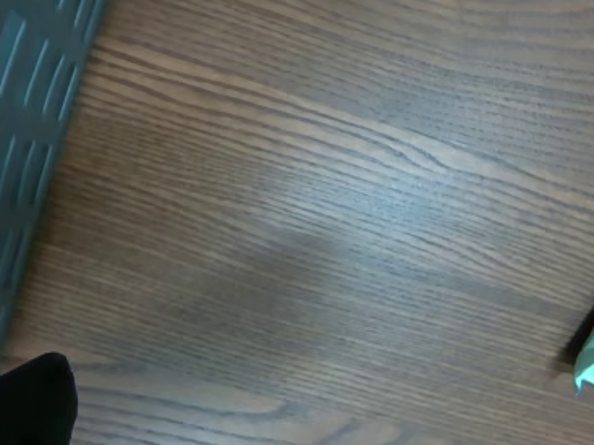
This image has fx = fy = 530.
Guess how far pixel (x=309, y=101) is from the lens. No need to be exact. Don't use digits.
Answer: Twenty-nine centimetres.
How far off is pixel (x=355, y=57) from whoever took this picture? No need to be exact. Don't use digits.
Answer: Twenty-nine centimetres.
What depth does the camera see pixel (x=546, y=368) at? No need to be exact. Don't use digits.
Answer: Thirty centimetres.
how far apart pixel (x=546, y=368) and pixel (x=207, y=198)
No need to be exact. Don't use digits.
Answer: Twenty-two centimetres.
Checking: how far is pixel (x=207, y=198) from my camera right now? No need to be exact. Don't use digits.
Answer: Twenty-nine centimetres.
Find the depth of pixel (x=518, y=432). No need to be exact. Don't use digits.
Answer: Thirty centimetres.
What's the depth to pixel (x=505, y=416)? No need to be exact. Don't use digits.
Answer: Thirty centimetres.
